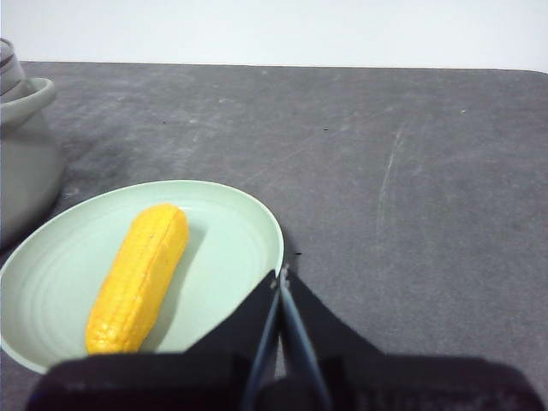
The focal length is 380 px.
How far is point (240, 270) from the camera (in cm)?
29.7
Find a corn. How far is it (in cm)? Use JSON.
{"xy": [139, 277], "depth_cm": 24.6}
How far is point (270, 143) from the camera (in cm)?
48.5
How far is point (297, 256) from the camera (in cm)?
31.5
